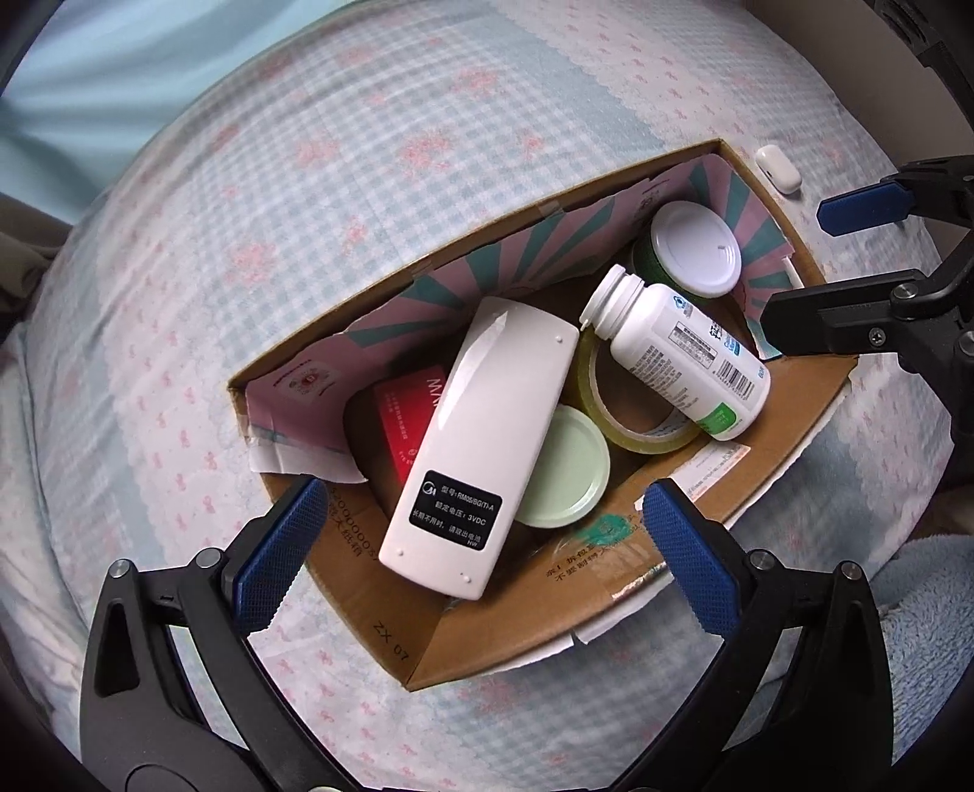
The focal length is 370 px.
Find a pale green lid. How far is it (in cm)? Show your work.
Position in the image: (566, 468)
Edges: (551, 528), (591, 419)
Apparent size = sqrt((591 - 551)^2 + (528 - 419)^2) = 116 px
True size ≈ 6.6 cm
Distance from the camera = focal length * true size / apparent size = 370 * 6.6 / 116 = 21.1 cm
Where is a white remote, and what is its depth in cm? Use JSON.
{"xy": [479, 445], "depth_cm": 18.2}
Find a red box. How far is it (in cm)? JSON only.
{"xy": [407, 420], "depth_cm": 20.4}
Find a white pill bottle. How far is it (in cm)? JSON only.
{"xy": [681, 359], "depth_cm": 16.4}
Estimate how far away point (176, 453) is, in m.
0.246
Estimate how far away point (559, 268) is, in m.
0.224
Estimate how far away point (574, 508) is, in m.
0.197
